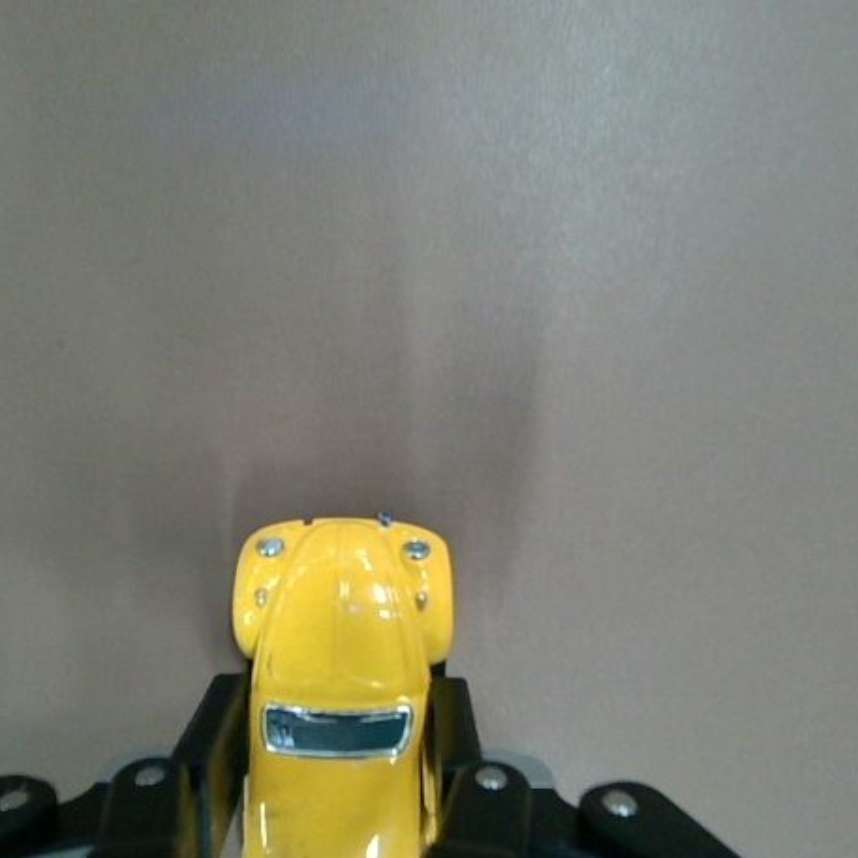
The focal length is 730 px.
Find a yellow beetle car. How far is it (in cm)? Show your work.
Location: (337, 725)
Edge pixels: (250, 708), (427, 708)
Size in the image = 427 - 250 = 177 px
True size ≈ 3.3 cm
Distance from the camera = focal length · true size / size in the image = 730 · 3.3 / 177 = 13.6 cm
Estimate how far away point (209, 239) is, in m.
0.16
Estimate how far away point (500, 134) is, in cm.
16.2
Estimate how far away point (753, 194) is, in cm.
16.4
